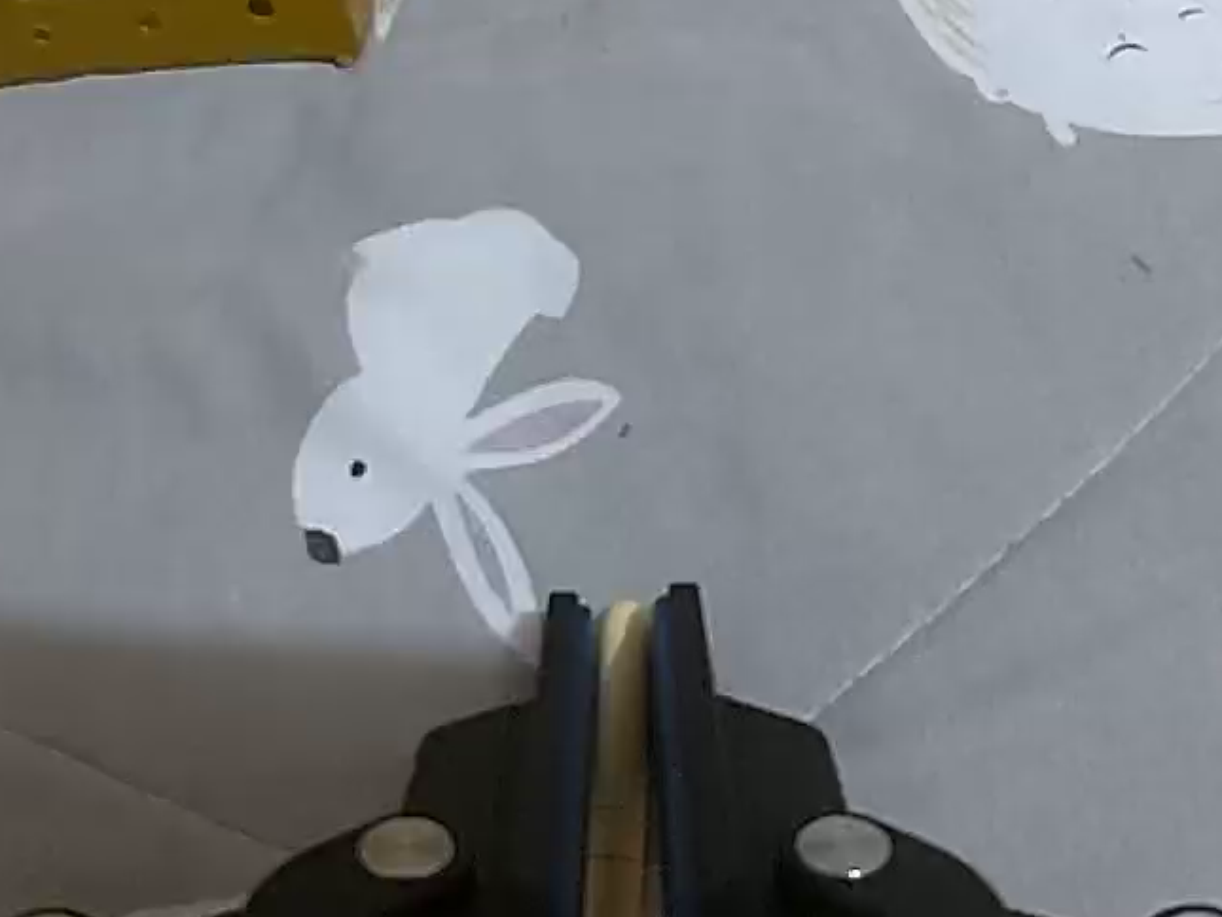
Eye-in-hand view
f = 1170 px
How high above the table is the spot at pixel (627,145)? 0.0cm
